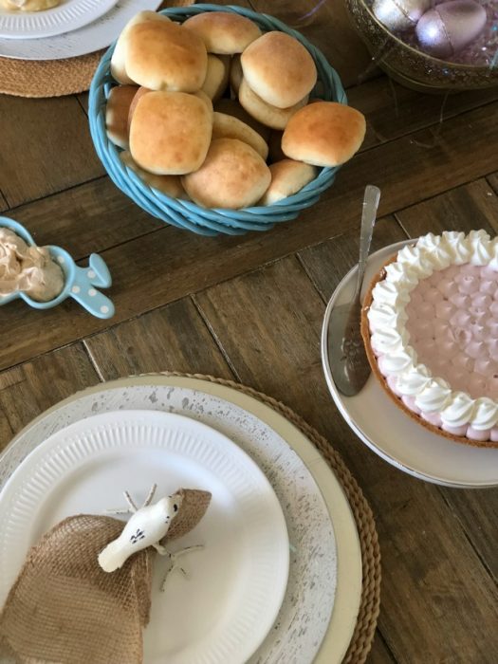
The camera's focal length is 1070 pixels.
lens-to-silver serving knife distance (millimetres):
1092
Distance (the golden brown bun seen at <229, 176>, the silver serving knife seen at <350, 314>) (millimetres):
186
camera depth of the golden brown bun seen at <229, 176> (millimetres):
1065
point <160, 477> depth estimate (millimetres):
1008
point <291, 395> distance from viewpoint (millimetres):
1096
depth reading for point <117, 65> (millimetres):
1114
